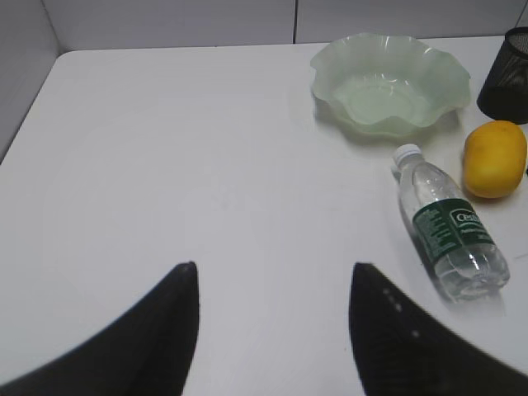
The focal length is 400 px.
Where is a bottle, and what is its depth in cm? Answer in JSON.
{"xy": [470, 267], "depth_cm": 34.8}
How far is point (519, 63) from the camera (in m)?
0.506
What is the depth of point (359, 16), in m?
0.683
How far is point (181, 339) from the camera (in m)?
0.100
